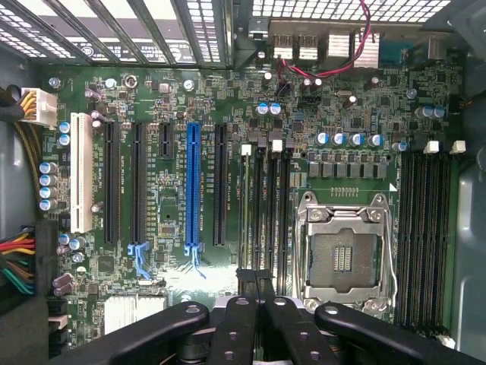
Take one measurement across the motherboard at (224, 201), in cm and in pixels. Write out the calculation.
Actual size ~ 28.3 cm
Endpoints: (43, 207), (417, 196)
Size in pixels = sqrt((417 - 43)**2 + (207 - 196)**2) = 374 px
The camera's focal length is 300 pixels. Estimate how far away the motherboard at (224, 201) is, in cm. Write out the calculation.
Depth = focal length * actual size / size in pixels = 300 * 28.3 / 374 = 22.7 cm
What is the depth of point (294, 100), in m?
0.228
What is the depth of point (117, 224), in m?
0.227
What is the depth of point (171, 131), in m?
0.221
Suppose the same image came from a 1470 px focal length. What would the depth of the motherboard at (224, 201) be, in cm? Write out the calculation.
Depth = focal length * actual size / size in pixels = 1470 * 28.3 / 374 = 111.2 cm
